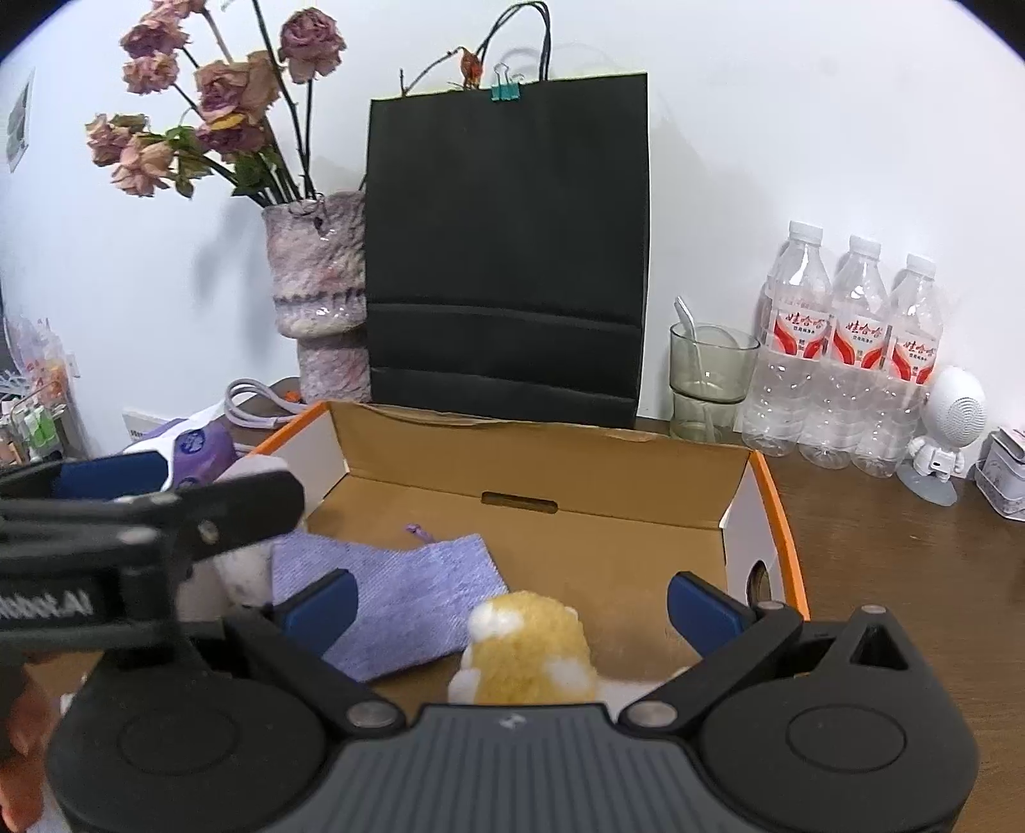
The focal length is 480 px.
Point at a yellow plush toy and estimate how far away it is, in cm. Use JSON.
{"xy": [528, 655], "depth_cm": 17.9}
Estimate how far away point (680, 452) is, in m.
0.299
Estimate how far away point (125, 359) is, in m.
0.826
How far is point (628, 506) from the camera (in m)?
0.332
